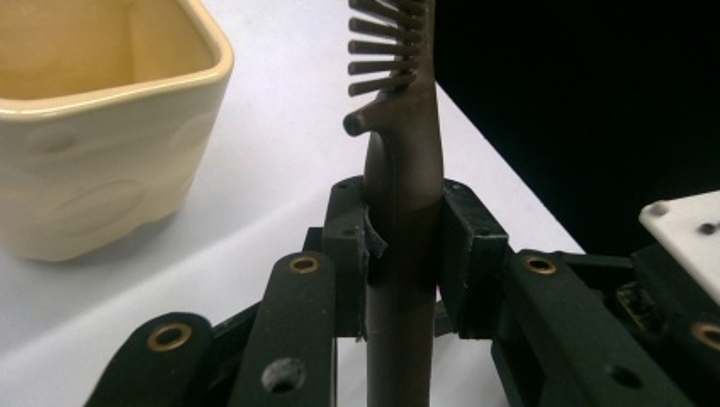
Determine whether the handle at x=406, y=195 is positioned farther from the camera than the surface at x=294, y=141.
Nope

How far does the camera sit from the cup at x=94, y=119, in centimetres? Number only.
10.2

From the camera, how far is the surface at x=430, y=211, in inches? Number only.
3.5

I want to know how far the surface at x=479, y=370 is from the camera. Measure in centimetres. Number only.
26.3

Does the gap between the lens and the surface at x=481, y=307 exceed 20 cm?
Nope

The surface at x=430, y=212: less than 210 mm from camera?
Yep

